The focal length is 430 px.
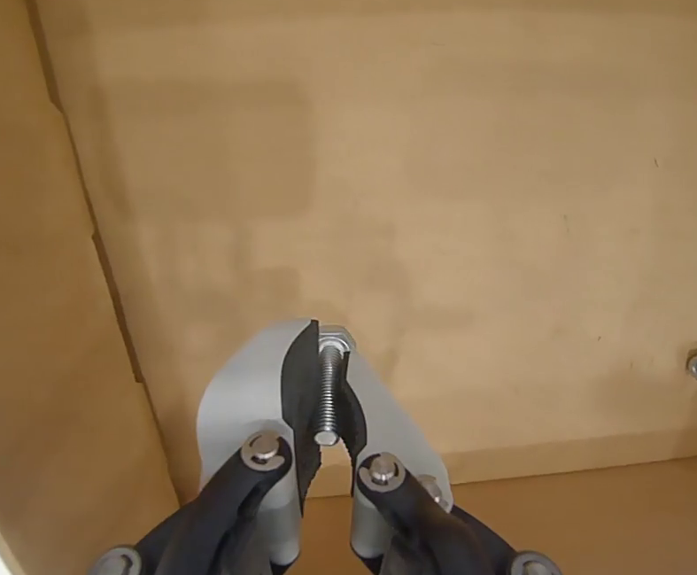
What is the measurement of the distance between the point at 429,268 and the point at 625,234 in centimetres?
7.5

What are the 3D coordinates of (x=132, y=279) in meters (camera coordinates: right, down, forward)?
(-0.079, -0.003, 0.153)

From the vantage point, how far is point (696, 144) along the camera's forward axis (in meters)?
0.161

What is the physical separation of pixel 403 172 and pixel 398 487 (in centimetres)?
10.7

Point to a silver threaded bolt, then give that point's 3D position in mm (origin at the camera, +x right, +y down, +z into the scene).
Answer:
(328,410), at (-6, 37, 125)

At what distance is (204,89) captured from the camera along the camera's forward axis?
0.141 metres

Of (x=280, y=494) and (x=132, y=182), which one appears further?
(x=132, y=182)

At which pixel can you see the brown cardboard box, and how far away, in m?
(445, 151), 0.154 m

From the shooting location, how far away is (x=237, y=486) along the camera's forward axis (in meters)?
0.081

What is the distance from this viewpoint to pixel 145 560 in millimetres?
67

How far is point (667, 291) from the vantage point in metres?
0.175

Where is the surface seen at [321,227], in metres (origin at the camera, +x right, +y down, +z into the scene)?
(-0.010, -0.021, 0.156)

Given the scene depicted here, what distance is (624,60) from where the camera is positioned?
15.2 cm

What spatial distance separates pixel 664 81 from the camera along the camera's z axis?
155 millimetres

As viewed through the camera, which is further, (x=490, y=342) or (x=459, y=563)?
(x=490, y=342)

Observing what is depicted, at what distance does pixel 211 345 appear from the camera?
0.534ft

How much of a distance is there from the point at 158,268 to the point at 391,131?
94 millimetres

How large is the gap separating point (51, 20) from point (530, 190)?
0.163 meters

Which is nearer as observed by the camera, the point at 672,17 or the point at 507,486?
the point at 672,17
